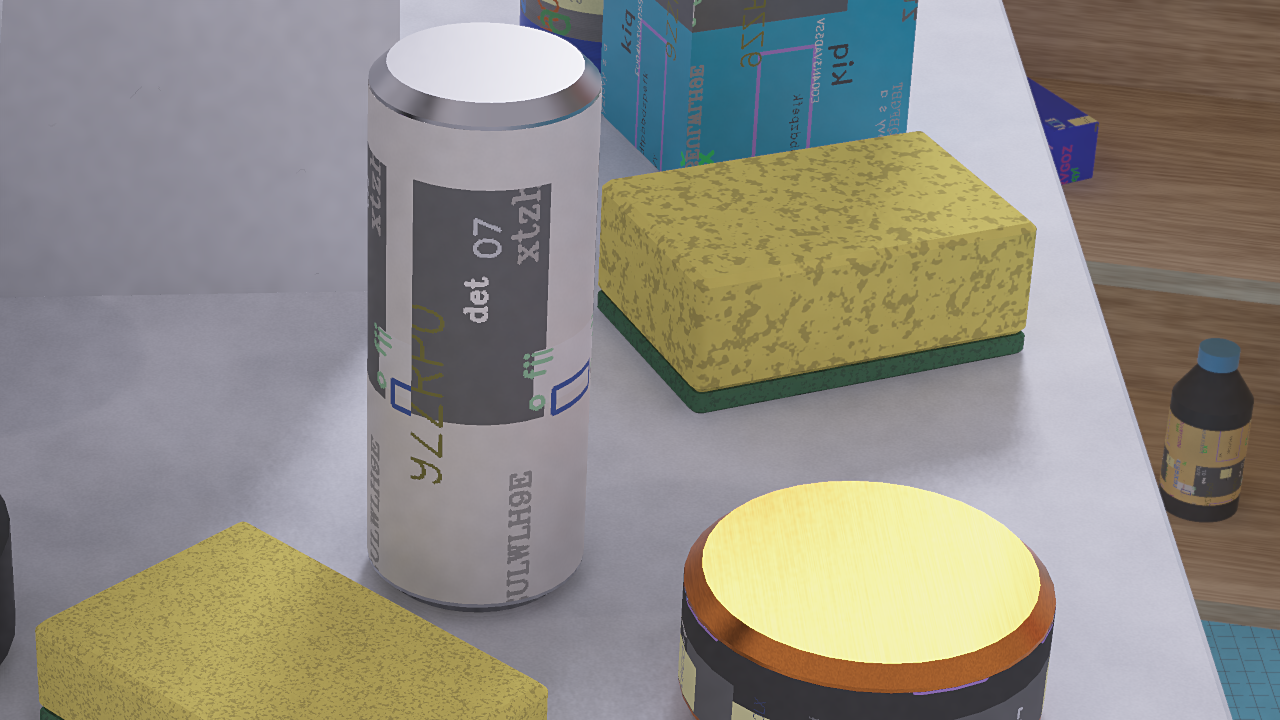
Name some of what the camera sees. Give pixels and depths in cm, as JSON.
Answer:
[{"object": "can", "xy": [480, 312], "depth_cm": 73.8}]

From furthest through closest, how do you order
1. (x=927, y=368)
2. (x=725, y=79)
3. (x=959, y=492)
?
(x=725, y=79) → (x=927, y=368) → (x=959, y=492)

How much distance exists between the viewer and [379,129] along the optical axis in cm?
73.1

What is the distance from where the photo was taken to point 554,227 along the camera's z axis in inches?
28.92

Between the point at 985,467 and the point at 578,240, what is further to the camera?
the point at 985,467

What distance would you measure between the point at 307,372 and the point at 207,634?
0.571ft

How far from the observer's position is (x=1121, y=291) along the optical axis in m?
2.57

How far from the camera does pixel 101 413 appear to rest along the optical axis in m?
0.86

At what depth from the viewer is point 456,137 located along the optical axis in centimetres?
71.8

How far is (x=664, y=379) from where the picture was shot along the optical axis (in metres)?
0.88

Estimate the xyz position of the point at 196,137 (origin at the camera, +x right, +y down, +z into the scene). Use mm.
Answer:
(-122, -61, 895)

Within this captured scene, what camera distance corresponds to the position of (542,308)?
0.74 metres

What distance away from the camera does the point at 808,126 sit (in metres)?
0.99

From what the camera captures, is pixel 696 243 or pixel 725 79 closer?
pixel 696 243

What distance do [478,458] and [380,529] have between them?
39mm

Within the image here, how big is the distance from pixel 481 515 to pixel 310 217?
6.86 inches

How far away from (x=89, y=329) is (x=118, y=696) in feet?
0.70

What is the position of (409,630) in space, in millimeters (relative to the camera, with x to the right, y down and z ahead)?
(-51, 60, 722)
